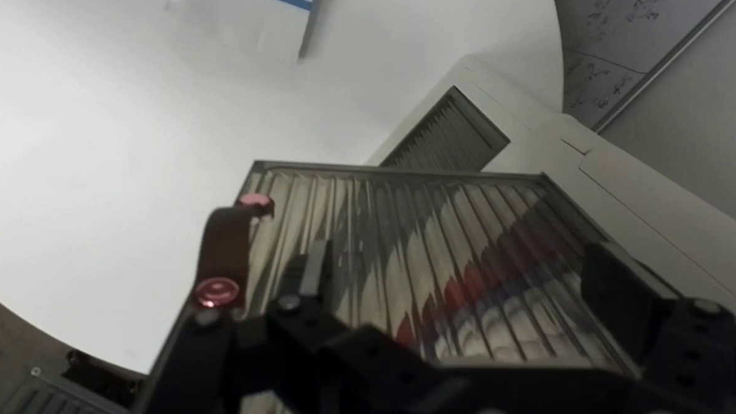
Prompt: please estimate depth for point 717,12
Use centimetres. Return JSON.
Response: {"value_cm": 77.3}

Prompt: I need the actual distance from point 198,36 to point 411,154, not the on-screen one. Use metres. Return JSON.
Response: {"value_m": 0.292}

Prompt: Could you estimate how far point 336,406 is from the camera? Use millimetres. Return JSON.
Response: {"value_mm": 99}

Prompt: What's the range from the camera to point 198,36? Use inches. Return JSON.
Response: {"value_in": 21.6}

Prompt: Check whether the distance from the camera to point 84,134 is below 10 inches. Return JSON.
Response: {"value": false}

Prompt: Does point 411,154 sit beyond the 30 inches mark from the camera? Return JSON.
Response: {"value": false}

